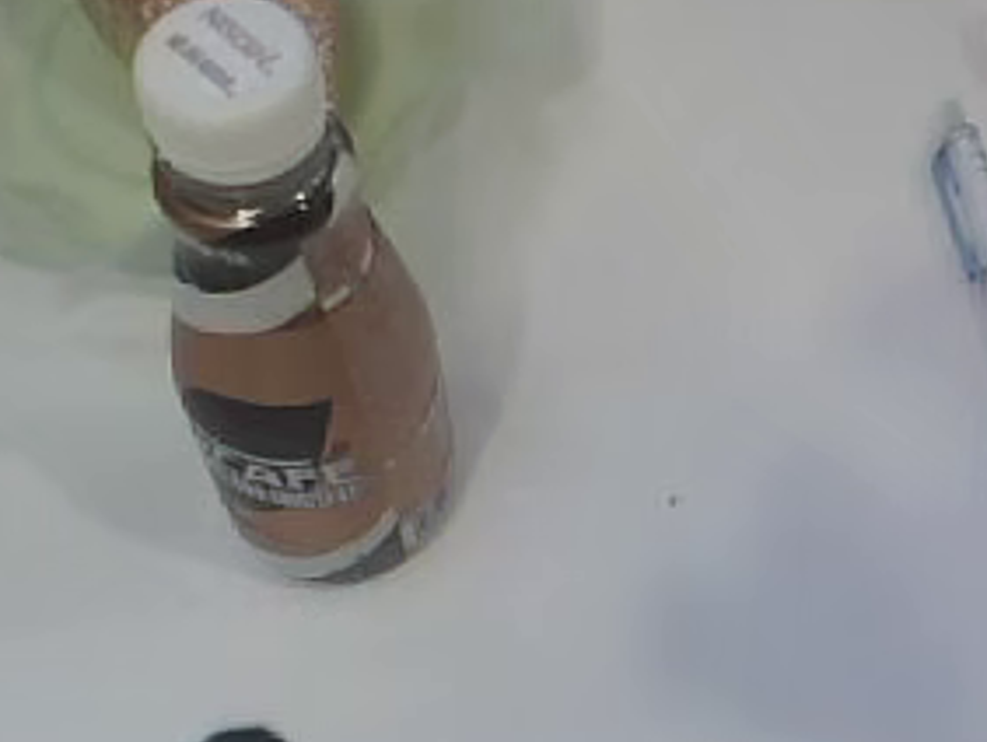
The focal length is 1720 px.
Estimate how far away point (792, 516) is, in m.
0.44
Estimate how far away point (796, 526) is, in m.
0.44
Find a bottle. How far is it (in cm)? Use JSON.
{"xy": [306, 348], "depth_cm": 34.4}
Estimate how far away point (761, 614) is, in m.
0.42
